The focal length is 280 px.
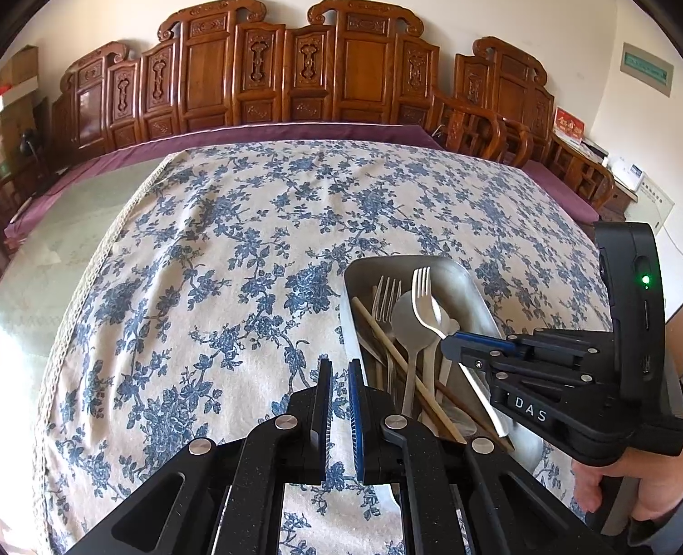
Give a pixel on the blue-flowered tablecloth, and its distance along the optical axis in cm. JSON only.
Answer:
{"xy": [251, 244], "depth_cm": 32.6}

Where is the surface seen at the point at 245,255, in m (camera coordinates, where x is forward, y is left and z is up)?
(0.311, 0.111, 0.026)

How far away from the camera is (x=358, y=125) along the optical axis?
3.503 ft

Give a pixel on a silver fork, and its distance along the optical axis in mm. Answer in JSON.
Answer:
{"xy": [425, 298], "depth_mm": 221}

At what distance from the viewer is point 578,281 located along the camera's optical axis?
0.353 metres

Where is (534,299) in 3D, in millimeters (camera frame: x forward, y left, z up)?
(310, -260, -24)

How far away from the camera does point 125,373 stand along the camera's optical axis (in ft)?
0.634

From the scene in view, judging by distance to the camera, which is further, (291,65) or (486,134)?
(291,65)

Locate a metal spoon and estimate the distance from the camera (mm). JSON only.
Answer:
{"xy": [412, 321], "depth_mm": 222}

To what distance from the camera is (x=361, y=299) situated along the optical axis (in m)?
0.253

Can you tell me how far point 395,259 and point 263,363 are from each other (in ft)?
0.489

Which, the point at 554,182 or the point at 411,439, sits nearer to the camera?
the point at 411,439

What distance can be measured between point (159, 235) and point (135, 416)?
247mm

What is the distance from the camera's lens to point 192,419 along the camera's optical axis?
0.180 metres

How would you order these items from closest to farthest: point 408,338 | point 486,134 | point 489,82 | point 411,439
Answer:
point 411,439 → point 408,338 → point 486,134 → point 489,82

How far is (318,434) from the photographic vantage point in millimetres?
73

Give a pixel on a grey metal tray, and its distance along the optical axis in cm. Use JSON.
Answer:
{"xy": [471, 285], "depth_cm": 24.1}

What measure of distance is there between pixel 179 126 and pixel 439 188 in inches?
46.97

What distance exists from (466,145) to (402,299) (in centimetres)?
94.0

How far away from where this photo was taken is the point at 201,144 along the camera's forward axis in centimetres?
88.1

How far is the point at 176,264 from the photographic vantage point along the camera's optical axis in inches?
11.33
